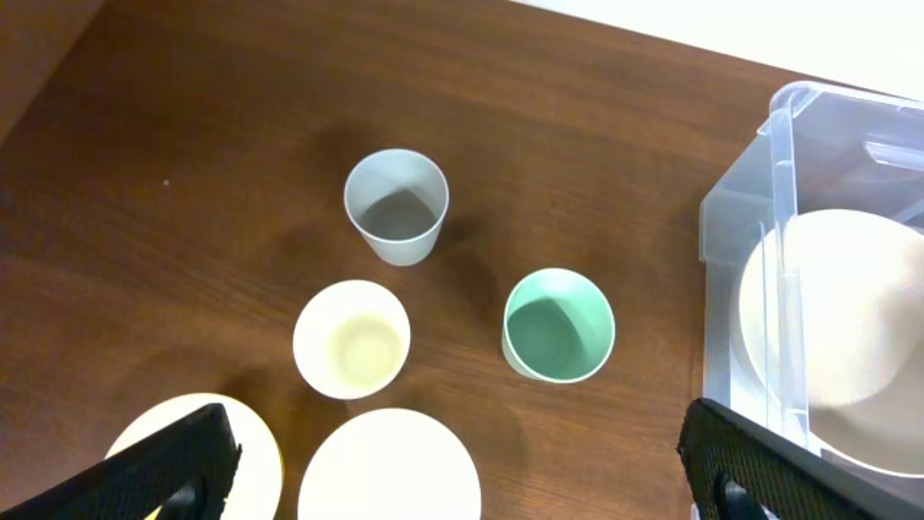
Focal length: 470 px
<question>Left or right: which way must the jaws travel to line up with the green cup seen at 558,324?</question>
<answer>Looks like right.</answer>
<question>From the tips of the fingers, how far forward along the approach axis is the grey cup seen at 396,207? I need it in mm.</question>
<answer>Still 325 millimeters.</answer>
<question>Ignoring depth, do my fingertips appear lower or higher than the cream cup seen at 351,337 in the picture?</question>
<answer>In the picture, the fingertips appear lower than the cream cup seen at 351,337.</answer>
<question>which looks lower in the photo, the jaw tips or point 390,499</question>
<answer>Point 390,499 is lower in the photo.</answer>
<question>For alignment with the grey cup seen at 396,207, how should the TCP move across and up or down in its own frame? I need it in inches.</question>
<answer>You'd move 2.3 inches to the left and 2.7 inches down.</answer>
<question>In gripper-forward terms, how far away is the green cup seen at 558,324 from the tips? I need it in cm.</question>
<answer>25.9 centimeters.</answer>
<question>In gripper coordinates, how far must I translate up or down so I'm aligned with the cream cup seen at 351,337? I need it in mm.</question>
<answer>Move 153 millimeters down.</answer>
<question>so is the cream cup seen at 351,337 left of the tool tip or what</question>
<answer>yes</answer>
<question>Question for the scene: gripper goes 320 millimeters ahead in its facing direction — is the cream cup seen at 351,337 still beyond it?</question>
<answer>no</answer>
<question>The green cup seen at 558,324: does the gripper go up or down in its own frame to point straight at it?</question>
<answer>Shift down.</answer>
